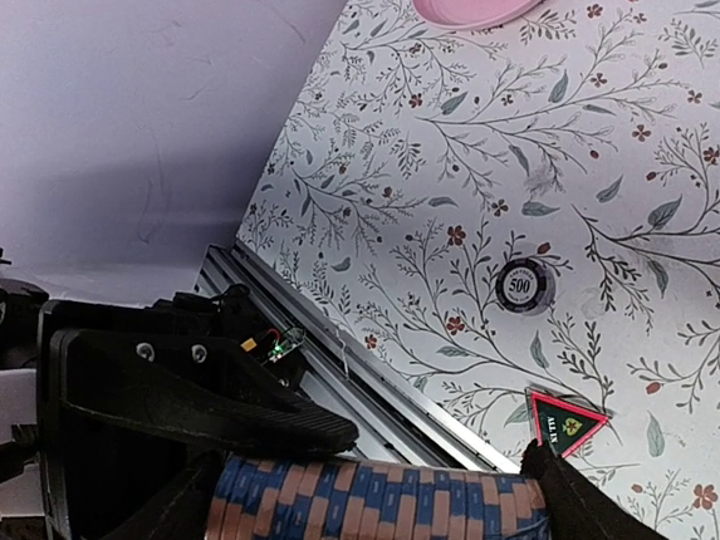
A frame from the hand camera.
In this photo, of the chip roll seen at (380, 510) and the red-black triangle marker seen at (567, 426), the more distant one is the red-black triangle marker.
From the lens, the metal rail seen at (380, 391) is about 386 mm away.
The red-black triangle marker seen at (567, 426) and the metal rail seen at (380, 391) are 176 mm apart.
From where the picture was taken, the point at (440, 494) is about 78 mm away.
The range from the camera to the point at (553, 475) is 77 mm.
Looking through the camera, the point at (696, 486) is about 192 mm away.
Seen from the camera, the point at (442, 264) lies at a depth of 366 mm.
